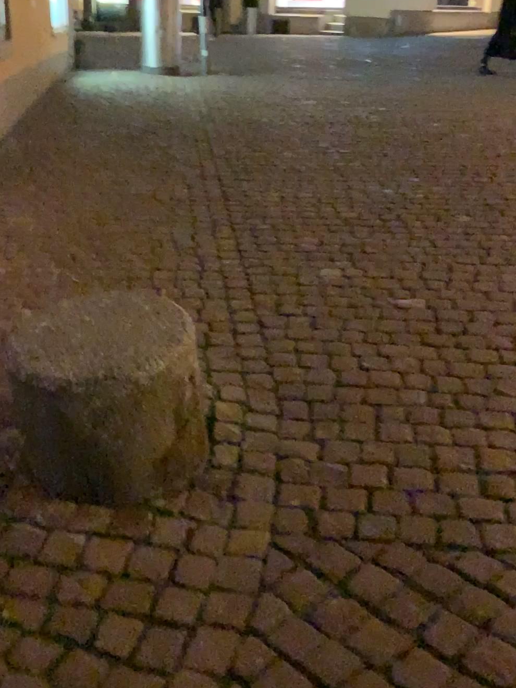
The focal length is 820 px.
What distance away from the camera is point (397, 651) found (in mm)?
1652

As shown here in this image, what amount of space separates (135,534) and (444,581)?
2.37 ft

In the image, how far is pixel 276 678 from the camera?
1.61 meters

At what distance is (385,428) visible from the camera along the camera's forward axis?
2.43 m

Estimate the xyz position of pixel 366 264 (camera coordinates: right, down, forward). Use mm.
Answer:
(484, -357, 3709)

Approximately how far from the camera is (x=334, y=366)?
2786 millimetres

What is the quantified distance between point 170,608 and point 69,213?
117 inches

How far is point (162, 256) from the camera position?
377 centimetres

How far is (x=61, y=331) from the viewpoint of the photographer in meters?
2.10

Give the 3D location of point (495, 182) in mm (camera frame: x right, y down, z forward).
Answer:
(1431, -977, 5023)

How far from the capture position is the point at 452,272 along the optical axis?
3.61 meters

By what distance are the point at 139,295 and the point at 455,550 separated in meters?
1.07

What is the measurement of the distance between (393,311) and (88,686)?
6.55 feet

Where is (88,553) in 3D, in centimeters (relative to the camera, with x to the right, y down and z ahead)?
(-40, 49, 191)

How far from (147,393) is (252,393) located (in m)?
0.69

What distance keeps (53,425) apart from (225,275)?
1.69m

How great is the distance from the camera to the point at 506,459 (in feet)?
7.46

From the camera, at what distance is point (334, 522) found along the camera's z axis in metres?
2.04
